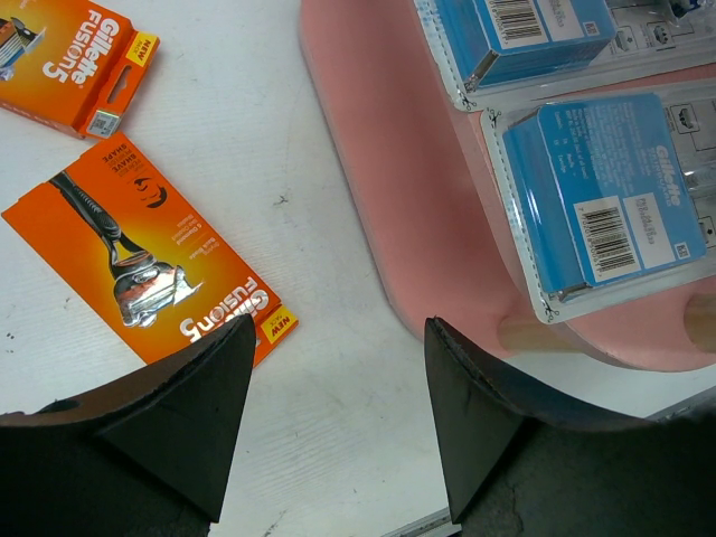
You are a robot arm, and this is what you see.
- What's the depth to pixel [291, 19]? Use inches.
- 15.7 inches
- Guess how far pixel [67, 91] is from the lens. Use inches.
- 12.6 inches
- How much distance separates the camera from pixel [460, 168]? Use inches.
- 15.4 inches
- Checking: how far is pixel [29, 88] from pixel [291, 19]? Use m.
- 0.219 metres
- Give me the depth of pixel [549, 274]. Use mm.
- 191 millimetres
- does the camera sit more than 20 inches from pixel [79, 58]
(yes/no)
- no
